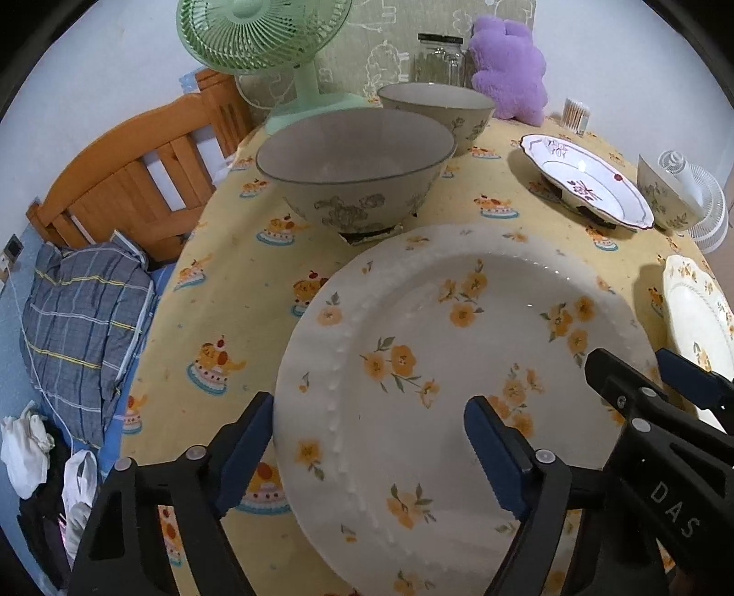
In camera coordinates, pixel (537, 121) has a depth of 328 mm.
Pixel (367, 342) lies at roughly 131 mm from the camera.
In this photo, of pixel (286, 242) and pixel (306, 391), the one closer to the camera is pixel (306, 391).
